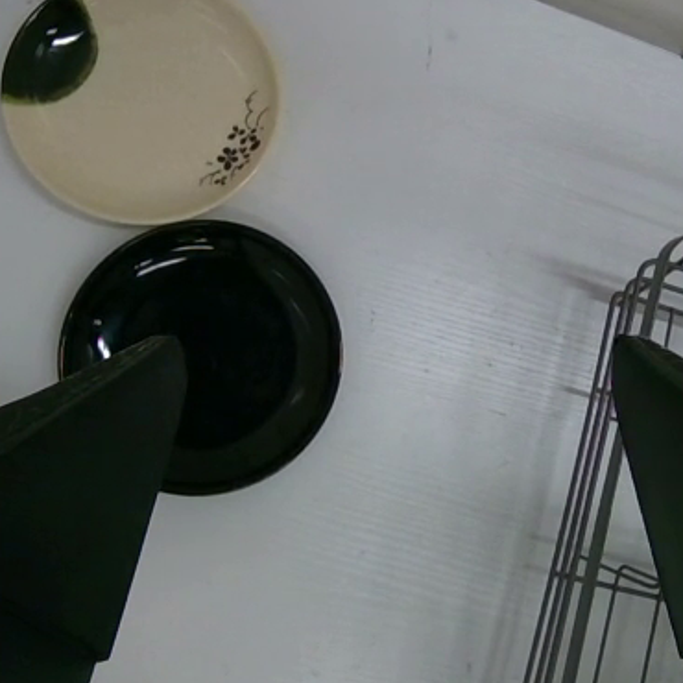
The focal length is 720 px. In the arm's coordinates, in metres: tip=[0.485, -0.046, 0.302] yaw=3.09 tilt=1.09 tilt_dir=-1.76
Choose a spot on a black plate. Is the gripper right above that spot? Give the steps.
Black plate: pixel (203, 357)
Spot straight below the gripper: (298, 387)
Error right in the picture ~ -0.053 m
Error up in the picture ~ 0.016 m
Picture right, in the arm's axes = (cos(yaw), sin(yaw)) = (cos(3.09), sin(3.09)) = (-0.999, 0.052)
Picture up, in the arm's axes = (-sin(yaw), cos(yaw)) = (-0.052, -0.999)
Move = error right * picture right + error up * picture up = -0.053 * (-0.999, 0.052) + 0.016 * (-0.052, -0.999) = (0.052, -0.019) m
New position = tip + move = (0.485, -0.046) + (0.052, -0.019) = (0.537, -0.065) m
Distance to move = sqrt(0.052**2 + (-0.019)**2) = 0.055 m
Lined up (within 0.02 m)? 0.055 >= 0.02, so no
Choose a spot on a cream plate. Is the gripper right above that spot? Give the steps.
Cream plate: pixel (139, 96)
Spot straight below the gripper: (298, 387)
Error right in the picture ~ -0.096 m
Error up in the picture ~ 0.167 m
Picture right, in the arm's axes = (cos(yaw), sin(yaw)) = (cos(3.09), sin(3.09)) = (-0.999, 0.052)
Picture up, in the arm's axes = (-sin(yaw), cos(yaw)) = (-0.052, -0.999)
Move = error right * picture right + error up * picture up = -0.096 * (-0.999, 0.052) + 0.167 * (-0.052, -0.999) = (0.087, -0.172) m
New position = tip + move = (0.485, -0.046) + (0.087, -0.172) = (0.572, -0.218) m
Distance to move = sqrt(0.087**2 + (-0.172)**2) = 0.193 m
Lined up (within 0.02 m)? 0.193 >= 0.02, so no
